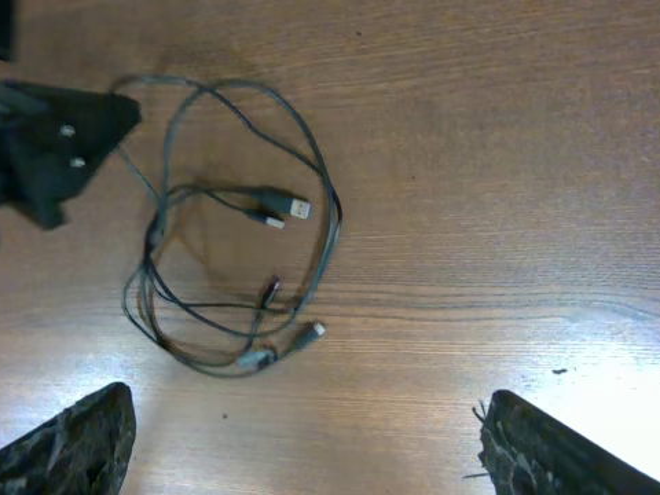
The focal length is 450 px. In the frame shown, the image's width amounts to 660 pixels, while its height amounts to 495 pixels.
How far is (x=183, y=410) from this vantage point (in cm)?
41.4

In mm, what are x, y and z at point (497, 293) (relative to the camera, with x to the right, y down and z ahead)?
(126, 35, 340)

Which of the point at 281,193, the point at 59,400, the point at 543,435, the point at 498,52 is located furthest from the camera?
the point at 59,400

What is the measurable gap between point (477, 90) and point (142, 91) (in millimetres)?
262

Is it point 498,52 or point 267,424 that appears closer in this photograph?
point 498,52

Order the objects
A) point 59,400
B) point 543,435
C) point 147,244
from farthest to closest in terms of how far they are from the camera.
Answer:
point 59,400
point 147,244
point 543,435

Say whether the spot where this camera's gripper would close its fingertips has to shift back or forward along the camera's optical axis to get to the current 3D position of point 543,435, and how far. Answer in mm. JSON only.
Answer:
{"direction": "back", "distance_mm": 21}

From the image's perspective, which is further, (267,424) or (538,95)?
(267,424)

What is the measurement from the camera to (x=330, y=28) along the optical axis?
1.064 feet

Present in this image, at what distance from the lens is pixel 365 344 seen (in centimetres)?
36.7

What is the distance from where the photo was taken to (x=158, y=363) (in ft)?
1.339

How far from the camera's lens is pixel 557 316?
336 mm

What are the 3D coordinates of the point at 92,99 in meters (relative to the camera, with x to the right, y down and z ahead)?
(-0.150, -0.094, 0.275)

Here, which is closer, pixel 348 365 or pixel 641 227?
pixel 641 227

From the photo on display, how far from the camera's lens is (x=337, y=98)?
1.092ft

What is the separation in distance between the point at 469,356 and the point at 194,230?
247 millimetres

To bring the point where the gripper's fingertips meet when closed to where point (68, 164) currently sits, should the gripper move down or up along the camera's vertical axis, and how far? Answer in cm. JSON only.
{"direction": "up", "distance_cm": 8.5}

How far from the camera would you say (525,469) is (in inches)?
3.12

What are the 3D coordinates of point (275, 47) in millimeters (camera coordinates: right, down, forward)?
(-41, -151, 333)

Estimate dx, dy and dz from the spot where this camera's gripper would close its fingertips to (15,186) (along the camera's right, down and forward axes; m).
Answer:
(-0.171, -0.069, 0.145)

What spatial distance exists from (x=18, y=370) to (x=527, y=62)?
536 millimetres

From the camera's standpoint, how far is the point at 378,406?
377 millimetres

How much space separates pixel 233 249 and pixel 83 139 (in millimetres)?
142

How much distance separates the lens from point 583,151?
311mm

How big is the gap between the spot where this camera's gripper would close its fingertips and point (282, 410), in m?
0.321

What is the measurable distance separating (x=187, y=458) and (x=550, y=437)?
0.429m
